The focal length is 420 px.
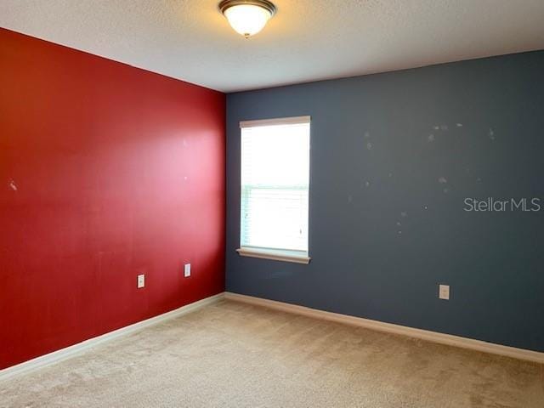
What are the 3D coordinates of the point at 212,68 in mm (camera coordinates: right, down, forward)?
(-503, -1155, 3541)

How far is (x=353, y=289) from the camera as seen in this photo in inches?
152

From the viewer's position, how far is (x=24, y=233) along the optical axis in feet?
9.21

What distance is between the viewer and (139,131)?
360cm

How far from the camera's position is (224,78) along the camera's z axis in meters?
3.89

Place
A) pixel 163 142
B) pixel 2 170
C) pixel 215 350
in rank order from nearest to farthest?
pixel 2 170 < pixel 215 350 < pixel 163 142

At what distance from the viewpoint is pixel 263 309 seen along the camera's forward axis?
13.8 ft

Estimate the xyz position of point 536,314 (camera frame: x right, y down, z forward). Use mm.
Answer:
(1965, 823, 3084)

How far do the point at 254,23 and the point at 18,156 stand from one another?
1792 mm

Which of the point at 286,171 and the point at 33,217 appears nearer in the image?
the point at 33,217

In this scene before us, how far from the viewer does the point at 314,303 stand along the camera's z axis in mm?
4066

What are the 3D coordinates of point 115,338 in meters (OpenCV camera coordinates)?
(-1.29, 1.11, 3.42)

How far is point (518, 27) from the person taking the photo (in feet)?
8.45

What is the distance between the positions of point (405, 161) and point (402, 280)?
1.02 m

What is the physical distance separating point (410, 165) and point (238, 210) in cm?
189

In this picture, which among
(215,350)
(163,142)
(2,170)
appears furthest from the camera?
(163,142)

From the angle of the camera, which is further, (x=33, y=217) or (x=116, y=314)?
(x=116, y=314)

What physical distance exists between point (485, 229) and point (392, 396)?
1.52 m

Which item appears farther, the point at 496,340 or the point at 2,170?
the point at 496,340

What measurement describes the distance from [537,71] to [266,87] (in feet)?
7.73

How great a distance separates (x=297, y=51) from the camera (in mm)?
3070

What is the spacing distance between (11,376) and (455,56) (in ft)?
12.7

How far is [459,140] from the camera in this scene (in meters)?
3.33
